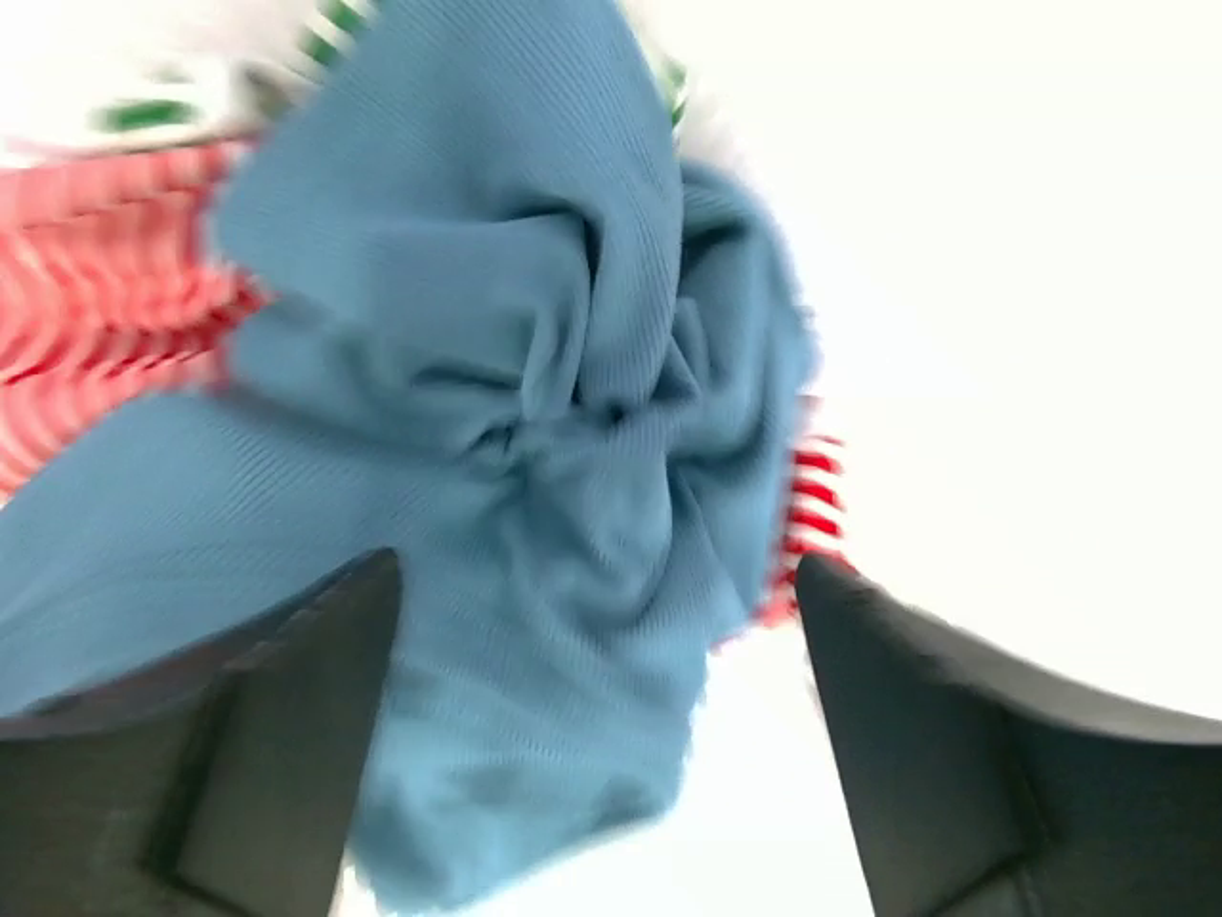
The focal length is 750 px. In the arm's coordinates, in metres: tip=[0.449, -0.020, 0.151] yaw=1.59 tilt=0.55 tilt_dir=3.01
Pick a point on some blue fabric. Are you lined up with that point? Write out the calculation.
Blue fabric: pixel (524, 367)
Going straight down, the gripper lands at: (592, 499)
Error right in the image: about -0.015 m
Error up in the image: about 0.032 m
Image right, in the arm's axes = (cos(yaw), sin(yaw)) = (cos(1.59), sin(1.59)) = (-0.019, 1.000)
Image up, in the arm's axes = (-sin(yaw), cos(yaw)) = (-1.000, -0.019)
Move = error right * image right + error up * image up = -0.015 * (-0.019, 1.000) + 0.032 * (-1.000, -0.019) = (-0.032, -0.016) m
Goal = tip + move = (0.449, -0.020) + (-0.032, -0.016) = (0.417, -0.036) m
Distance to move = sqrt((-0.032)^2 + (-0.016)^2) = 0.036 m
Lined up (within 0.02 m)? 0.036 >= 0.02, so no
